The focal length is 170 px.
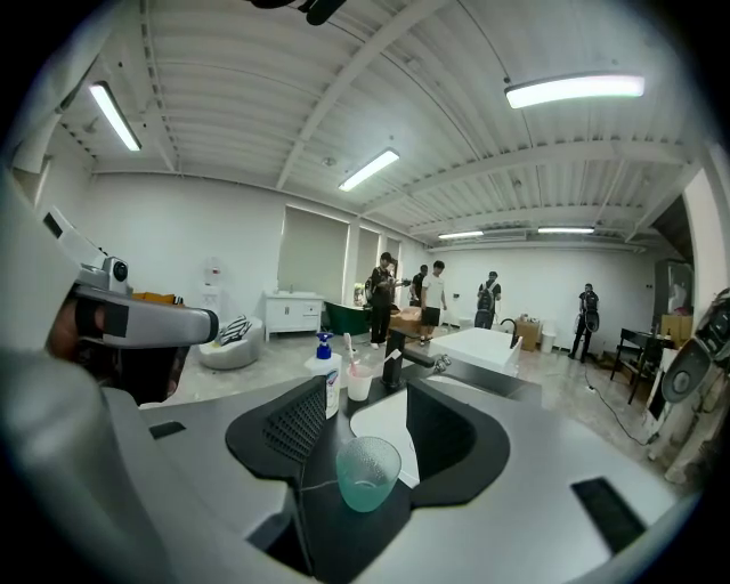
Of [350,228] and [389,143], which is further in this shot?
[350,228]

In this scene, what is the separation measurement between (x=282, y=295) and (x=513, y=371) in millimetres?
3477

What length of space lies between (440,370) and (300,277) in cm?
329.4

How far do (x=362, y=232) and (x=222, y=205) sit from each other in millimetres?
3051

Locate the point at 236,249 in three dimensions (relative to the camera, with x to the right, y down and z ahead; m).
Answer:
(-2.303, -0.804, 2.578)

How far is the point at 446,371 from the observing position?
60.3cm

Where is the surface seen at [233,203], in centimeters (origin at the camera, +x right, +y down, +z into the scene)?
(-237.5, -162.3, 240.3)

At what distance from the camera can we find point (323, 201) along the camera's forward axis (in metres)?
3.166

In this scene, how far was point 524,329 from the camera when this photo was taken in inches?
114.48

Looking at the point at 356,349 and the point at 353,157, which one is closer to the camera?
the point at 353,157

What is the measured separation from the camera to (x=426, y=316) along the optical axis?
10.866ft

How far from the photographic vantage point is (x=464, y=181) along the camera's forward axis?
7.499ft

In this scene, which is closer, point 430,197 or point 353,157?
point 353,157

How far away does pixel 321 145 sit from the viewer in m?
1.845

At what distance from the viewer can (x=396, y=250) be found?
192.99 inches

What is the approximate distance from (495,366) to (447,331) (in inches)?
142.09

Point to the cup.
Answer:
[366,472]

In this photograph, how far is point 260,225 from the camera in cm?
276.2
